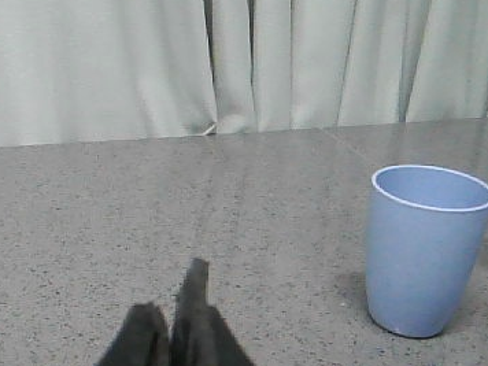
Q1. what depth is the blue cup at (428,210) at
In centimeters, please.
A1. Roughly 41.8 cm from the viewpoint.

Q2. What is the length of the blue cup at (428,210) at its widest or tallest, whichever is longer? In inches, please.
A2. Best guess, 4.7 in.

